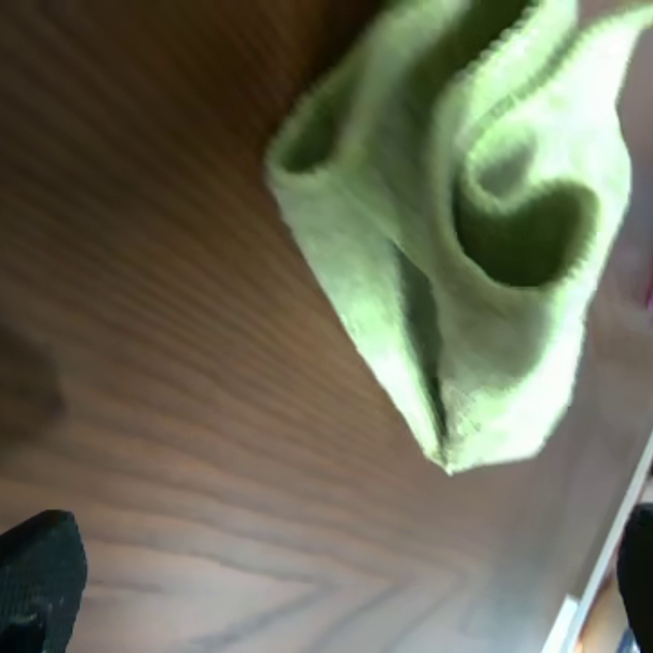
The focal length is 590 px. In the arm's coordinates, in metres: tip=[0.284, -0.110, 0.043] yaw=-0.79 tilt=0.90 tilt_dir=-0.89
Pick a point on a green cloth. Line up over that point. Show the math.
Green cloth: at (450, 160)
Going straight down, the gripper lands at: (127, 400)
Error right in the image ≈ 0.056 m
Error up in the image ≈ 0.046 m
Image right, in the arm's axes = (cos(yaw), sin(yaw)) = (cos(-0.79), sin(-0.79)) = (0.704, -0.710)
Image up, in the arm's axes = (-sin(yaw), cos(yaw)) = (0.710, 0.704)
Move = error right × image right + error up × image up = 0.056 × (0.704, -0.710) + 0.046 × (0.710, 0.704) = (0.072, -0.007) m
Goal = tip + move = (0.284, -0.110) + (0.072, -0.007) = (0.356, -0.117) m
Length of the move = √(0.072² + (-0.007)²) = 0.072 m
Already lined up (within 0.02 m)? 0.072 ≥ 0.02, so no
